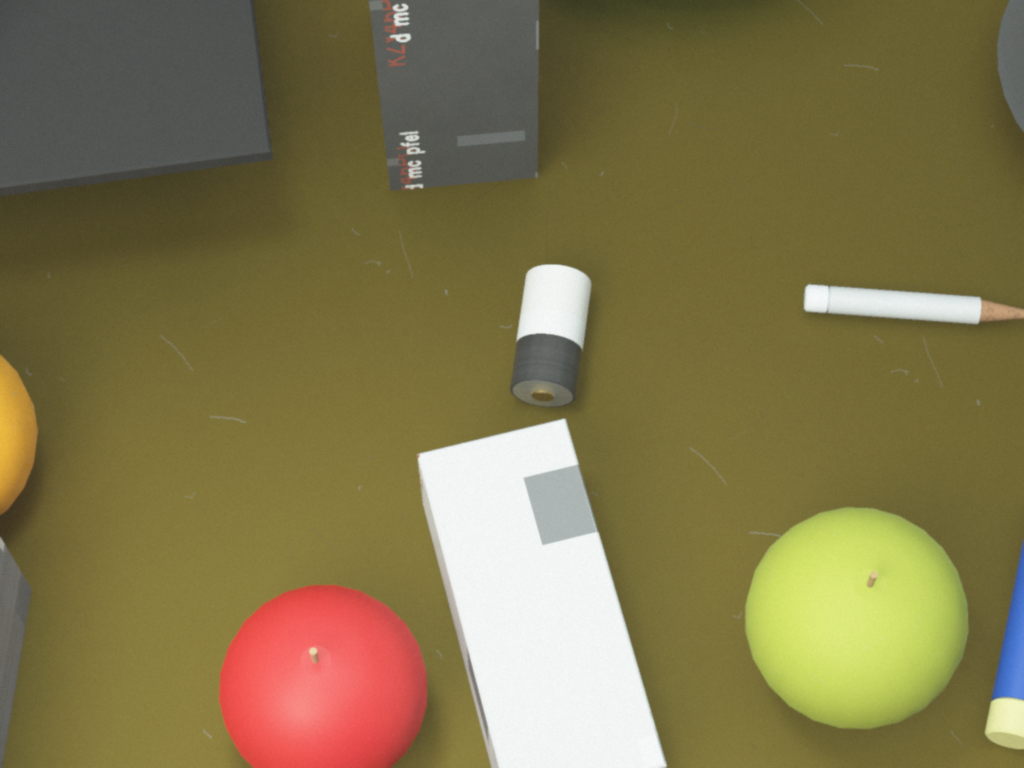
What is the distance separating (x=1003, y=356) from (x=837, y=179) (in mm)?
101

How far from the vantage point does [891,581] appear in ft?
2.59

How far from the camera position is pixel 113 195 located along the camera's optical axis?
937 millimetres

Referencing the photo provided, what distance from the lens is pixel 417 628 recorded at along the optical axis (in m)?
0.86

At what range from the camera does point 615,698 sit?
2.609 feet

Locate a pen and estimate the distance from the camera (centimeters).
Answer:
[906, 305], 90.3 centimeters

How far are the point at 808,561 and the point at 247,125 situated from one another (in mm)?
265

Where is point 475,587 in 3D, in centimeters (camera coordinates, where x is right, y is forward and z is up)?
(-1.3, 81.2, -7.2)

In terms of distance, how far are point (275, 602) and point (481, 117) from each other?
0.21 metres

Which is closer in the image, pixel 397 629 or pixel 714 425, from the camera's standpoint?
pixel 397 629

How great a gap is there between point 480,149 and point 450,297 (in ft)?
0.20

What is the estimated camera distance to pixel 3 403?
2.735ft

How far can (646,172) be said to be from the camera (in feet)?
3.08

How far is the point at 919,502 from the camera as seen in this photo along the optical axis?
88.0 centimetres

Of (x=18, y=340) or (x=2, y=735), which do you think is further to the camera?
(x=18, y=340)

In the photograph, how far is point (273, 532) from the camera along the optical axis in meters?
0.88

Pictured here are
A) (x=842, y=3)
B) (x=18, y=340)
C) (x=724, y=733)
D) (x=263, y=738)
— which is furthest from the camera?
(x=842, y=3)

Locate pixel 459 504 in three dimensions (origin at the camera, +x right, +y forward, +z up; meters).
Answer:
(-0.019, 0.825, -0.043)
